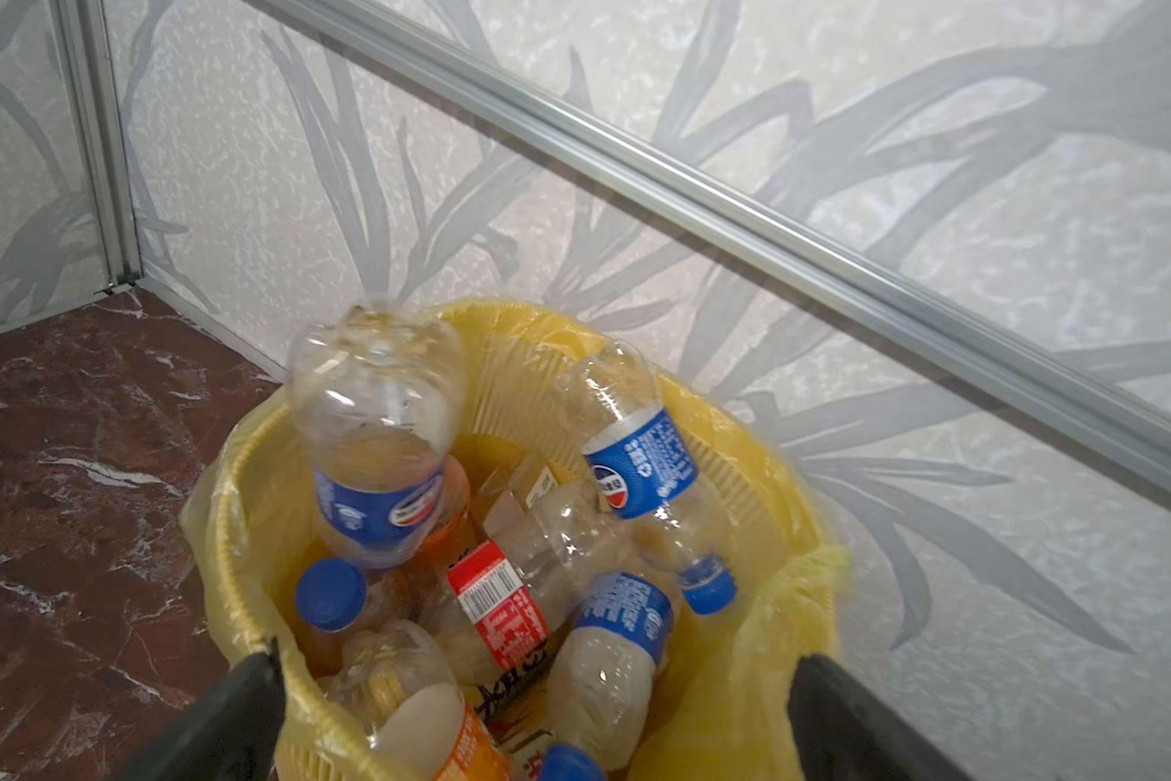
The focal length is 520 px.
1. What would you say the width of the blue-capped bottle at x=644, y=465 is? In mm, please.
53 millimeters
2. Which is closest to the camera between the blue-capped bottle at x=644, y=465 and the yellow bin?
The yellow bin
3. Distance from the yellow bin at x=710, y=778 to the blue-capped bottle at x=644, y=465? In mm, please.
132 millimeters
